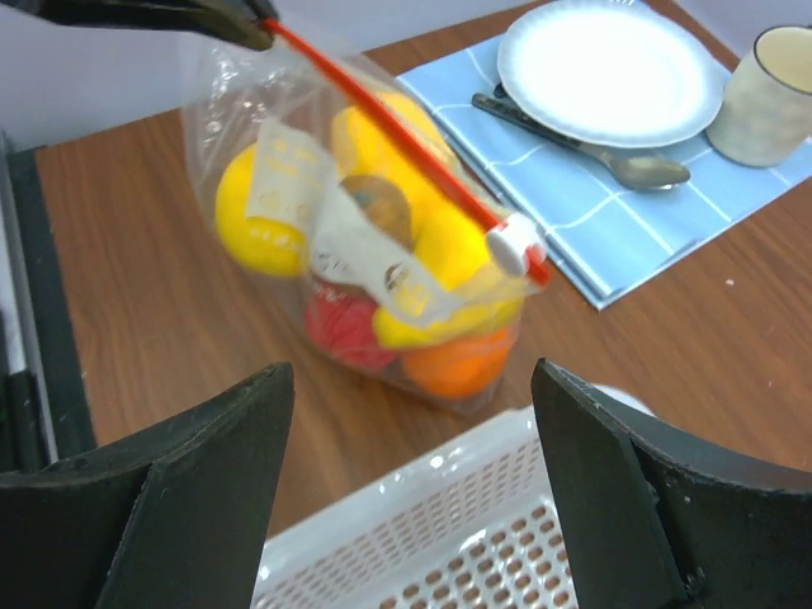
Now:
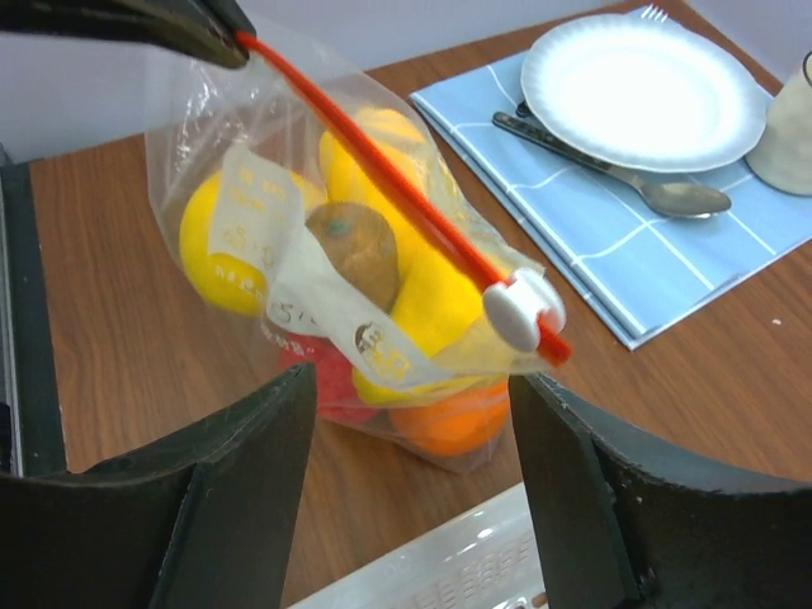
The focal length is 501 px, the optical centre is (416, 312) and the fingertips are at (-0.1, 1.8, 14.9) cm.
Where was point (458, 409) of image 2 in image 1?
[464, 353]
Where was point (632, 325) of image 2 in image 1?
[599, 287]
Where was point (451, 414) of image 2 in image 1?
[457, 357]
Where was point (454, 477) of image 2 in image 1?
[457, 417]
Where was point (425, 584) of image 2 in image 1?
[415, 501]
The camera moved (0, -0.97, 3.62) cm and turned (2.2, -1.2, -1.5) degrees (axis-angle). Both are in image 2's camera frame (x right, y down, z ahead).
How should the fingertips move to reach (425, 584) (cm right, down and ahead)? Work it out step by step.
Match in image 1: (415, 501)
Lens distortion: small
Corrected for the turn = (415, 501) rotated by (-2.2, 1.2, 1.5) degrees = (420, 523)
Shift in y = 523 - 584 = -61 px
Pixels from centre = 523 - 312 = 211 px
Depth = (focal length * move down - pixels from centre * move ahead) / shift = (501 * (-0.97) - 211 * 3.62) / (-61) = (-485.97 - 763.82) / (-61) = -1249.79 / (-61) = 20.5 cm
Right of the camera = (x - centre x) * depth / focal length = (425 - 416) * 20.5 / 501 = 0.4 cm
Down from the camera = (y - centre y) * depth / focal length = (584 - 312) * 20.5 / 501 = 11.1 cm
Offset = (right, down, depth) - fingertips = (0.4, 11.1, 20.5) - (-0.1, 1.8, 14.9) = (0.5, 9.3, 5.6) cm
Between the fingers? no
